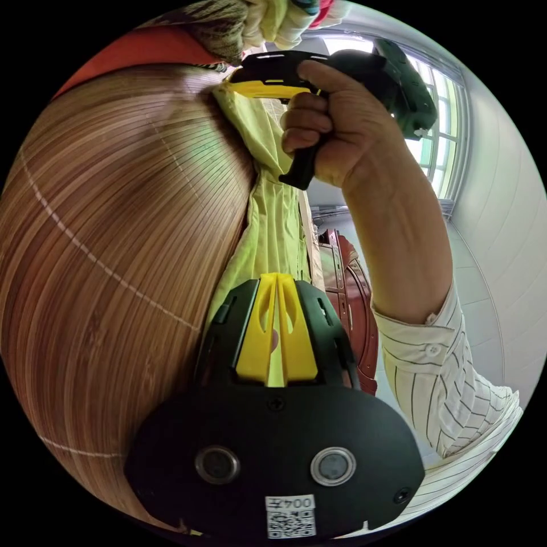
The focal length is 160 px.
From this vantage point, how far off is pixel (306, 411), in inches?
That's 1.7 in.
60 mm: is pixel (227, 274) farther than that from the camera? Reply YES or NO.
YES
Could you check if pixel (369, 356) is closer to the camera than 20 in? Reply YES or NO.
NO
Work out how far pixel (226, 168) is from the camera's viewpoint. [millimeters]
Depth: 114 mm.
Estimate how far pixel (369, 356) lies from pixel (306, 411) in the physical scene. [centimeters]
Just about 160.1 cm.
